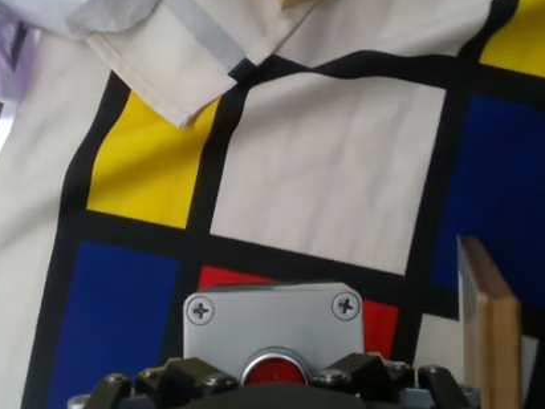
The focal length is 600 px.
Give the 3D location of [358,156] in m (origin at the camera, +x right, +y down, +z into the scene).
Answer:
(0.072, -0.040, 0.495)

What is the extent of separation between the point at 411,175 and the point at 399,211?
0.031 m

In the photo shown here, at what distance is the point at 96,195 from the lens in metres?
0.499

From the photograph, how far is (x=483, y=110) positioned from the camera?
49.0cm

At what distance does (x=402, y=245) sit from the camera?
496 millimetres

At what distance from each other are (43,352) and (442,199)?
35.6 centimetres

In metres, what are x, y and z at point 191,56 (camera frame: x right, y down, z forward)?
(-0.065, -0.119, 0.481)

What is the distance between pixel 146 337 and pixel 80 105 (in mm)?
200

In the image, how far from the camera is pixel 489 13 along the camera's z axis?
17.86 inches

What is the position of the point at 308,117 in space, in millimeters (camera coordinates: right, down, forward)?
(30, -72, 493)

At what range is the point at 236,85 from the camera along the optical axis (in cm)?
47.9

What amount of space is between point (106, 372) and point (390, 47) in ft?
1.158

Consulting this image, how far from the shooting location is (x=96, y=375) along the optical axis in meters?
0.508

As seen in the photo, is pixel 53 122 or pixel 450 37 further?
pixel 53 122

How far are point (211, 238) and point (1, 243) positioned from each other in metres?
0.173

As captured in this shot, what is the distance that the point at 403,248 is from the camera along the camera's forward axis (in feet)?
1.629

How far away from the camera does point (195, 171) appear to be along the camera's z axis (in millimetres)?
498

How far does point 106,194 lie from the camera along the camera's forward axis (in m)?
0.498

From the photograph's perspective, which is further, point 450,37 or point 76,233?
point 76,233

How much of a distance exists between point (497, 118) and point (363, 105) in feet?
0.363
